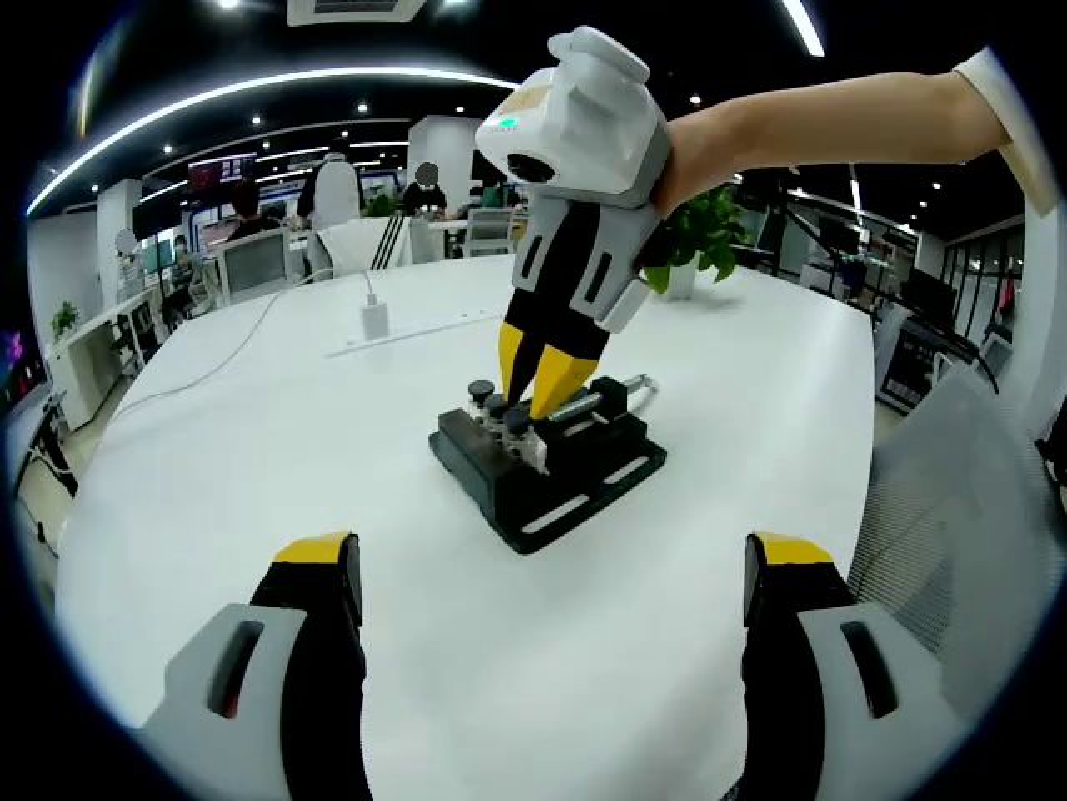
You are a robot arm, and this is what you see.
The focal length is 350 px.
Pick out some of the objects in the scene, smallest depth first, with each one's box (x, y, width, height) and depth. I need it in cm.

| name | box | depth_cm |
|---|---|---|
| black knob | [503, 406, 27, 30] | 21.2 |
| black knob | [483, 394, 25, 27] | 22.5 |
| black knob | [468, 380, 27, 27] | 23.8 |
| white power adapter | [360, 292, 30, 48] | 45.1 |
| green potted plant | [644, 185, 106, 114] | 66.1 |
| white office chair | [463, 209, 50, 48] | 300.9 |

